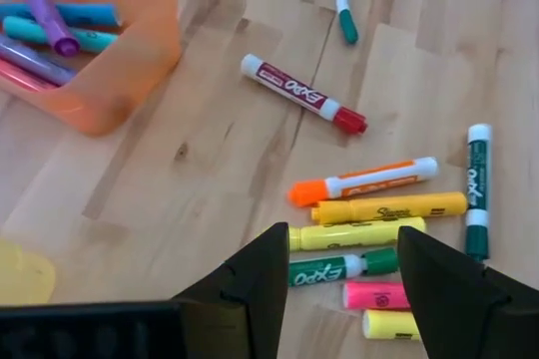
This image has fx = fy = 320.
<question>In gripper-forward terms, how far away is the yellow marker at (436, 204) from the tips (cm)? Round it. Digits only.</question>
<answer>14</answer>
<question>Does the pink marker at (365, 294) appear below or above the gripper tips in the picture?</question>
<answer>below</answer>
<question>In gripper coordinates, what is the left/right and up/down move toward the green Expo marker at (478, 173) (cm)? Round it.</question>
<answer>12 right, 3 down</answer>
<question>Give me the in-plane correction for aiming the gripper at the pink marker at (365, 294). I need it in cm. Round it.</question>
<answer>2 right, 9 down</answer>
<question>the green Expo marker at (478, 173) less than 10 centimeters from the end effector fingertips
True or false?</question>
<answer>false</answer>
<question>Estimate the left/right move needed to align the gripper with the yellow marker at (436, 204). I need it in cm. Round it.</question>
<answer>8 right</answer>
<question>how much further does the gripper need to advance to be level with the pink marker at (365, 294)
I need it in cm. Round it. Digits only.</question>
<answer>9</answer>
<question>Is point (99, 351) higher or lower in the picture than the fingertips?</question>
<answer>lower</answer>
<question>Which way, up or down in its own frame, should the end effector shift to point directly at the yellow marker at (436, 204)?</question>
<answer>down</answer>
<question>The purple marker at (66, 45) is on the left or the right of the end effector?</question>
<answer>left</answer>
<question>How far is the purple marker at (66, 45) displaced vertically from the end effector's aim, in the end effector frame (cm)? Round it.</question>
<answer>7 up</answer>
